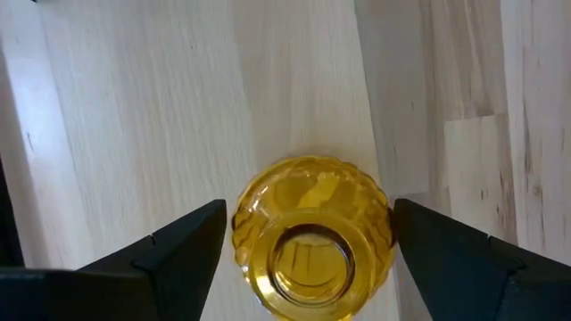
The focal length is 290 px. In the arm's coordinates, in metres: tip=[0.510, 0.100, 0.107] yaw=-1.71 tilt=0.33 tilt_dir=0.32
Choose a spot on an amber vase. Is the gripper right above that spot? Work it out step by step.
Amber vase: at (313, 241)
Spot straight below the gripper: (314, 213)
Offset right in the image ≈ 0.000 m
Offset up in the image ≈ -0.007 m
Image right, in the arm's axes = (cos(yaw), sin(yaw)) = (cos(-1.71), sin(-1.71)) = (-0.139, -0.990)
Image up, in the arm's axes = (-sin(yaw), cos(yaw)) = (0.990, -0.139)
Move = offset right × image right + offset up × image up = 0.000 × (-0.139, -0.990) + (-0.007) × (0.990, -0.139) = (-0.007, 0.001) m
Target = tip + move = (0.510, 0.100) + (-0.007, 0.001) = (0.503, 0.101) m
Distance to move = √((-0.007)² + 0.001²) = 0.007 m
Lined up (within 0.02 m)? 0.007 < 0.02, so yes
